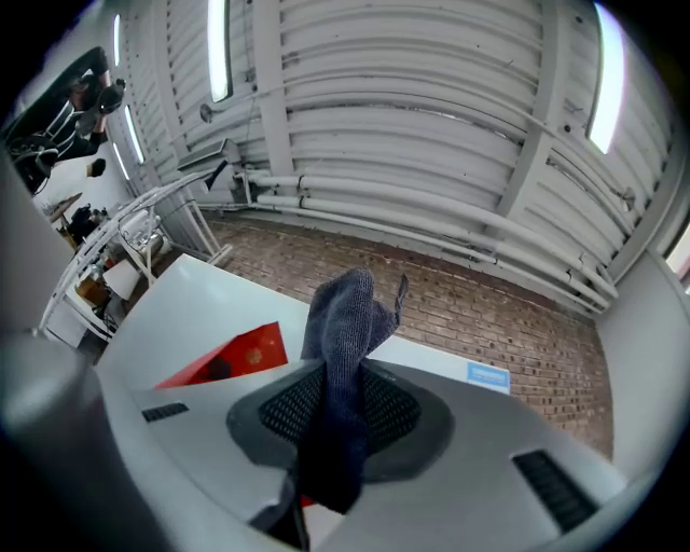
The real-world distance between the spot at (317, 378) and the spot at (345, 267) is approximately 986 millimeters.
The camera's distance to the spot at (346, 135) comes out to 1039 millimeters.
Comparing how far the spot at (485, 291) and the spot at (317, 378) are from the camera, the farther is the spot at (485, 291).
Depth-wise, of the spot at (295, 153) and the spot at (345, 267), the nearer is the spot at (345, 267).
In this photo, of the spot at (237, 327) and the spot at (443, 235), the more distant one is the spot at (443, 235).
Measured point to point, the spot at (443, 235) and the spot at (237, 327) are 1224 millimeters apart.
